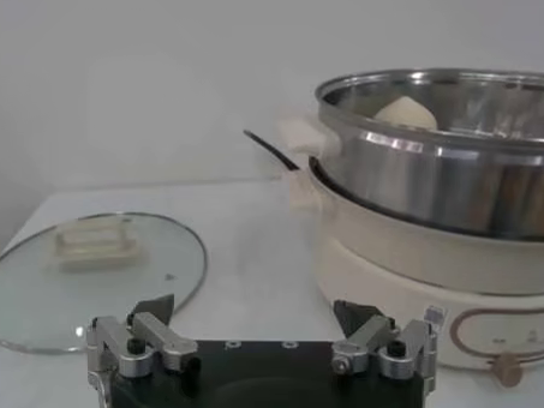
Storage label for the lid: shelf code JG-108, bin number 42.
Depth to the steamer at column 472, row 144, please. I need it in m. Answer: 0.279 metres
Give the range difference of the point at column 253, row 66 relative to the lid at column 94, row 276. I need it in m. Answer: 0.177 metres
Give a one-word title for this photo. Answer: Cookware
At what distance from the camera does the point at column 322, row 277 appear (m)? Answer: 0.426 metres
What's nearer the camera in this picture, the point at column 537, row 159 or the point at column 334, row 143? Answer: the point at column 537, row 159
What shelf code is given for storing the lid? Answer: JG-108
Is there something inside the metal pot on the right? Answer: Yes, a pale rounded item.
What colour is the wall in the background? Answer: Light grey or white
